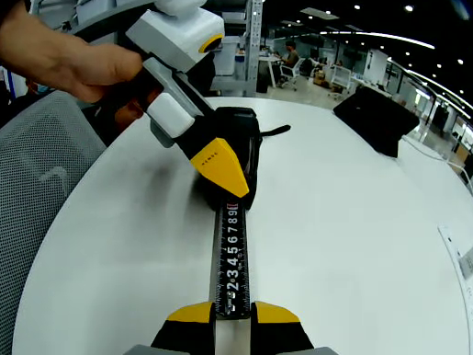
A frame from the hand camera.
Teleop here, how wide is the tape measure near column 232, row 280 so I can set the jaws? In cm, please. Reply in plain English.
The breadth of the tape measure near column 232, row 280 is about 2.3 cm.
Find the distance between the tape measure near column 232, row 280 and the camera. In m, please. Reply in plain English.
The tape measure near column 232, row 280 appears at a camera distance of 0.122 m.
